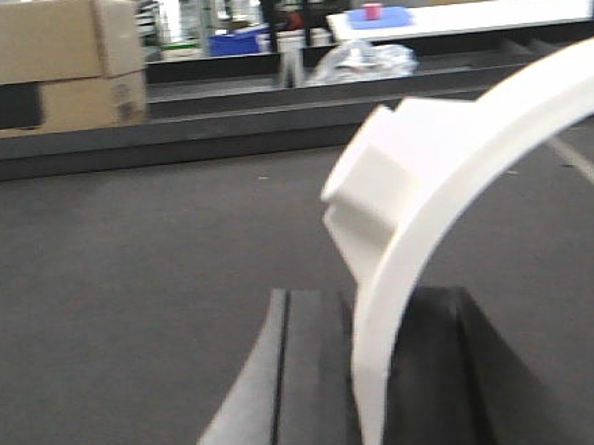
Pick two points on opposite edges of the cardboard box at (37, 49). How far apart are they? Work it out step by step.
Actual span ≈ 11.8 cm
Opposite edges: (34, 1), (40, 79)
Span in pixels = √((40 − 34)² + (79 − 1)²) = 78 px
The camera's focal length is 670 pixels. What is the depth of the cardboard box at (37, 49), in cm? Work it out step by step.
Depth = focal length × actual span / span in pixels = 670 × 11.8 / 78 = 101.4 cm
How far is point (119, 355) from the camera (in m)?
0.677
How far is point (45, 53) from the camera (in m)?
1.032
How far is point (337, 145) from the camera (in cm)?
112.2
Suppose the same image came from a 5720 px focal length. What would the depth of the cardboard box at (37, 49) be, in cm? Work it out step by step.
Depth = focal length × actual span / span in pixels = 5720 × 11.8 / 78 = 865.3 cm
